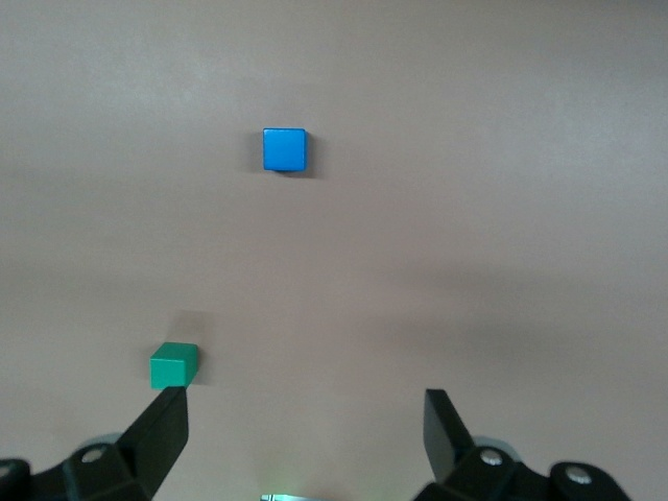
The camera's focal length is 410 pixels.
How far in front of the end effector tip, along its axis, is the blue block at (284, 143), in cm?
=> 36.1
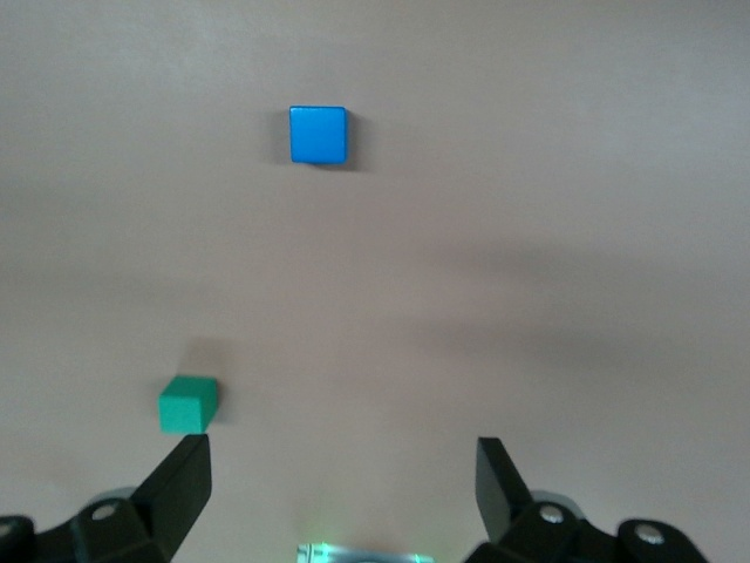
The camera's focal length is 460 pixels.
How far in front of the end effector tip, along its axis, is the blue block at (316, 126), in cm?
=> 28.9
